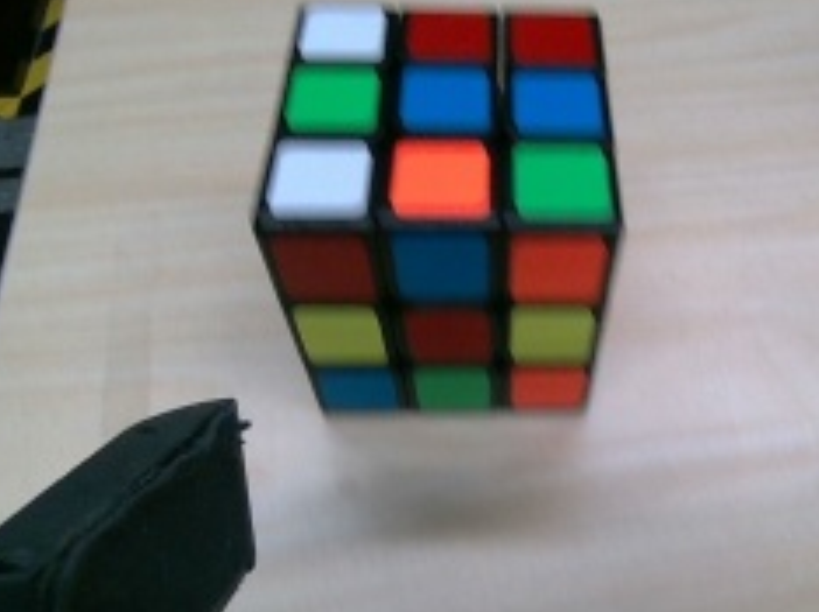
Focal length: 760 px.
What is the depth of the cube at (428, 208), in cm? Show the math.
True span ≈ 5.5 cm
Edges: (253, 208), (621, 208)
Apparent span = 621 - 253 = 368 px
Depth = focal length * true span / apparent span = 760 * 5.5 / 368 = 11.4 cm
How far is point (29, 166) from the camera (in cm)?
19.9
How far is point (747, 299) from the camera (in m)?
0.181
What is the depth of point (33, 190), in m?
0.193
